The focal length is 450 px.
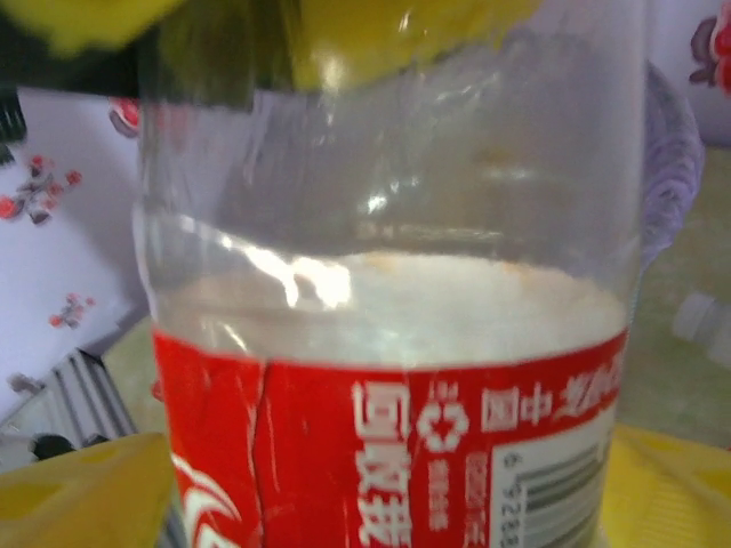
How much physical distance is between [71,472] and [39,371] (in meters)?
0.813

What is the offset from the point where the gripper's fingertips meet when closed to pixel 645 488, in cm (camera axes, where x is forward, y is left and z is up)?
(-1.9, -4.5, 0.1)

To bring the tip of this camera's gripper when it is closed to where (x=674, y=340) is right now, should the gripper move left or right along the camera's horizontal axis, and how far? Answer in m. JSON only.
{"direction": "right", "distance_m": 0.276}

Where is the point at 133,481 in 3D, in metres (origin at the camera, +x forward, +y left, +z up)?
(0.080, 0.043, -0.037)

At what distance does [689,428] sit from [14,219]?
2.710ft

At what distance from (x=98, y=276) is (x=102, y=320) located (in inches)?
3.15

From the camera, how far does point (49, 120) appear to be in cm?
60.0

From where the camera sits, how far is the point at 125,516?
7.7 centimetres

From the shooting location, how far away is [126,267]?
0.741 metres

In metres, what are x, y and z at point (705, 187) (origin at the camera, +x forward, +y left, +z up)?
(0.478, -0.366, 0.095)

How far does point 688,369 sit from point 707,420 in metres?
0.045

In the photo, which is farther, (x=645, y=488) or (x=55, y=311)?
(x=55, y=311)

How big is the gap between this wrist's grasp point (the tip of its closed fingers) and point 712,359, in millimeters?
413

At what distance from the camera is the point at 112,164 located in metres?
0.670

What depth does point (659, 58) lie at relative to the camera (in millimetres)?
494

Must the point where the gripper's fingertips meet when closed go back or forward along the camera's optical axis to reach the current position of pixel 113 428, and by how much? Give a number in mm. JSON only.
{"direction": "forward", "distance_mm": 511}

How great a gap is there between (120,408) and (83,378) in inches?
4.79

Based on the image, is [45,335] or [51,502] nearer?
[51,502]

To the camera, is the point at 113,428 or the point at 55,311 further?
the point at 55,311

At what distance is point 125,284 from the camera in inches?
29.55

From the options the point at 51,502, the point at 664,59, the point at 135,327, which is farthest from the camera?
the point at 135,327

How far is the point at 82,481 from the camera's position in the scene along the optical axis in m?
0.070

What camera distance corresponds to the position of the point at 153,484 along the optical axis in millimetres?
87

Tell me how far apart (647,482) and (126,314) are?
843 millimetres

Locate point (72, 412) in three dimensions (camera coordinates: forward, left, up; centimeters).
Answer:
(65.6, 44.2, -20.6)

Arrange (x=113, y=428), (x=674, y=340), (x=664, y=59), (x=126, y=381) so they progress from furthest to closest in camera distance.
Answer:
1. (x=126, y=381)
2. (x=113, y=428)
3. (x=664, y=59)
4. (x=674, y=340)

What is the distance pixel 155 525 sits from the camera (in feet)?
0.288
